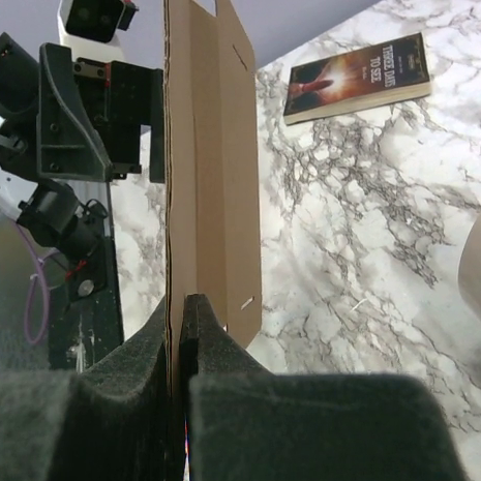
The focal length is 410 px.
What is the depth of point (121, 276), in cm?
63.9
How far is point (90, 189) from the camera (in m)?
0.806
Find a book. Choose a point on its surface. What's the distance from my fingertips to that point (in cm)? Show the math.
Where the fingertips would meet: pixel (184, 300), depth ≈ 14.9 cm
Book: pixel (357, 78), depth ≈ 63.5 cm
Ahead = object depth − fingertip depth = 63.5 − 14.9 = 48.6 cm
Right of the fingertips ≈ 24.8 cm
Down from the fingertips ≈ -28.9 cm
Straight-line distance = √(ahead² + right² + down²) = √(48.6² + 24.8² + (-28.9)²) = 61.7 cm
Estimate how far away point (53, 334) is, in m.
0.630
